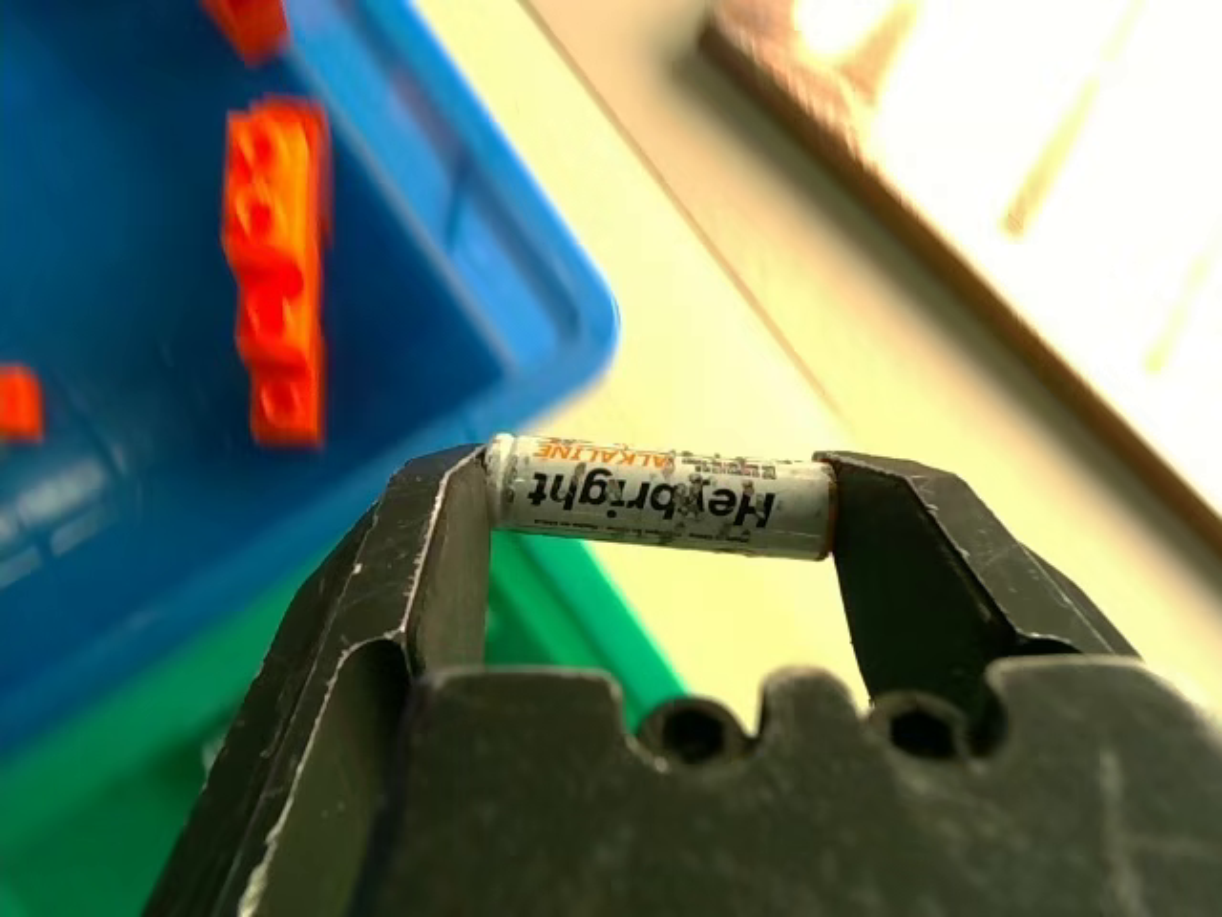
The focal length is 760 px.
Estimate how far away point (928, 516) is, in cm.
7.4
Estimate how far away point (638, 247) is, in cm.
23.6
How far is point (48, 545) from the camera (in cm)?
18.7
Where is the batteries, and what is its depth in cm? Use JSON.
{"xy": [659, 495], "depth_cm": 10.2}
